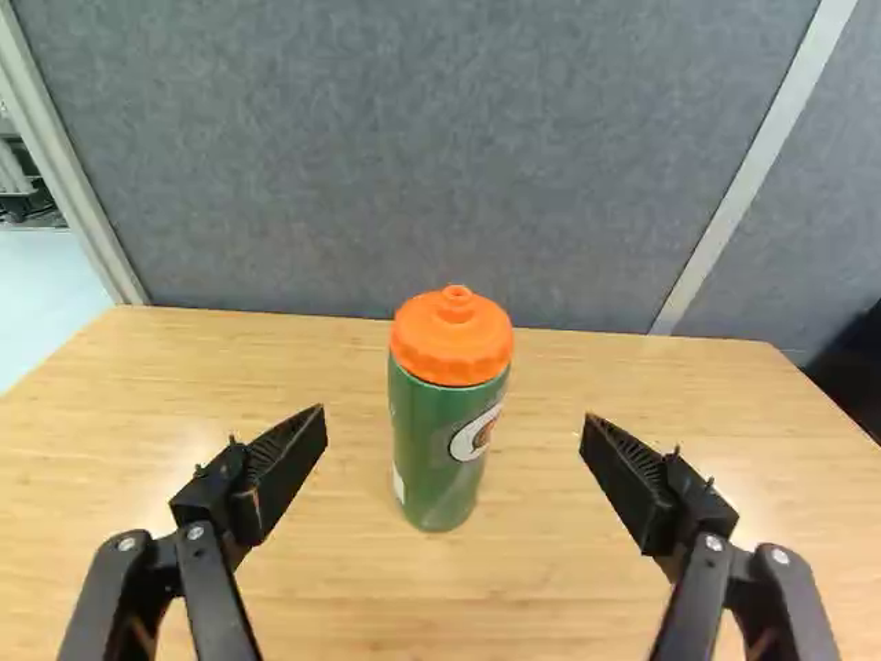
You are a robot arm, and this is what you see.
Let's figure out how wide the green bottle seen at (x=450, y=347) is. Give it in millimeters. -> About 63 mm
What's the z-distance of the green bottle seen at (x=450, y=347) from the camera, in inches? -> About 6 in
